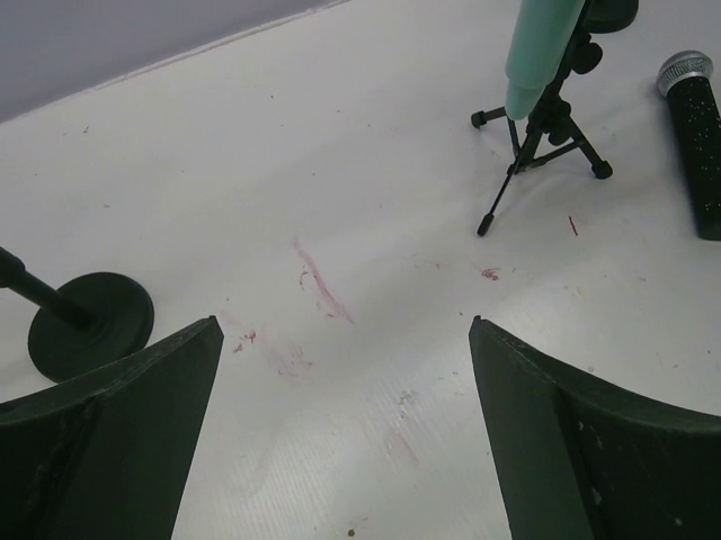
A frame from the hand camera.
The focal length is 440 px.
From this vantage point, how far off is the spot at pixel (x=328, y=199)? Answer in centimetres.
Roughly 46.9 cm.
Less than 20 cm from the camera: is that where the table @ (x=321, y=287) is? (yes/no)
No.
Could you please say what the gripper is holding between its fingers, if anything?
Nothing; its fingers are open and empty
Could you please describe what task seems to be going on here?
The gripper seems to be hovering open over a tabletop, perhaps about to pick up or arrange one of the items on it.
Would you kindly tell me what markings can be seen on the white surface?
Reddish smears and small specks
